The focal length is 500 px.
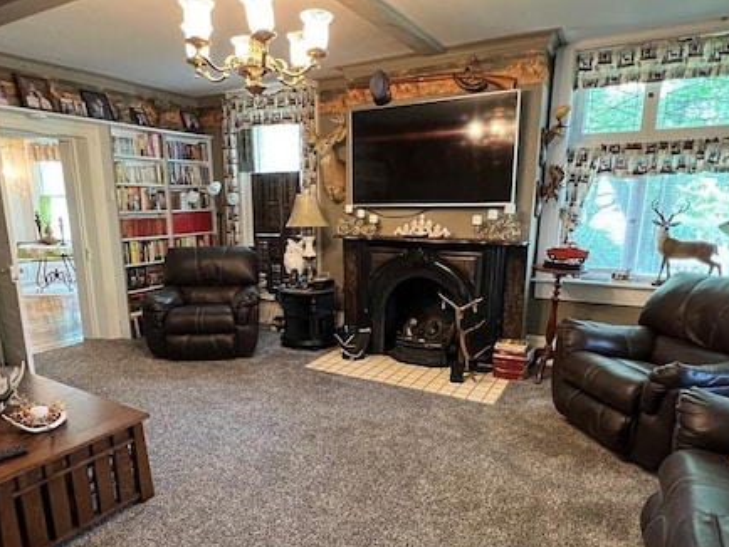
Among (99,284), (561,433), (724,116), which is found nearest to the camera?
(561,433)

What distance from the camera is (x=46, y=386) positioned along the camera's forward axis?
2497mm

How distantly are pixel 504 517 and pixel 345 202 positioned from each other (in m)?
3.38

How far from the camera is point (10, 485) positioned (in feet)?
5.58

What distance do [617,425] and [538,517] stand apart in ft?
2.61

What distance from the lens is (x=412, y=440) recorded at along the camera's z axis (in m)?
2.87

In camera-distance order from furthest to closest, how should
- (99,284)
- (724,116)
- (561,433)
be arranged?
1. (99,284)
2. (724,116)
3. (561,433)

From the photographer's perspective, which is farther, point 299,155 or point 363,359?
point 299,155

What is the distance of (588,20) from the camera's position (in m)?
3.63

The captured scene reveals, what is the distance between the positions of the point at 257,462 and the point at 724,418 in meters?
2.07

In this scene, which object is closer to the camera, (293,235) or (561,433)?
(561,433)

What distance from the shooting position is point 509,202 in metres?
4.15

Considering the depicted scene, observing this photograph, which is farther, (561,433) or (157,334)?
(157,334)

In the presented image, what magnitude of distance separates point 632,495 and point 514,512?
0.60 m

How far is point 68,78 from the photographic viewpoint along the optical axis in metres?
4.62

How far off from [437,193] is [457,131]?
51 centimetres

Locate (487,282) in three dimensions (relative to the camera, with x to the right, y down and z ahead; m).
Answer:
(1.00, 0.09, 4.15)

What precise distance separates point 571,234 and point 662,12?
158 centimetres

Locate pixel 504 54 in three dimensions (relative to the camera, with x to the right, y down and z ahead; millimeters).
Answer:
(1071, -1667, 4115)

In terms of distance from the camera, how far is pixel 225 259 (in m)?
4.81

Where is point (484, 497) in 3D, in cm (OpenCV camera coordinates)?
(56, 105, 230)

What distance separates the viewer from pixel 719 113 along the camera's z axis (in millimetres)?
3798

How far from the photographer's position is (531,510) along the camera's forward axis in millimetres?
2197
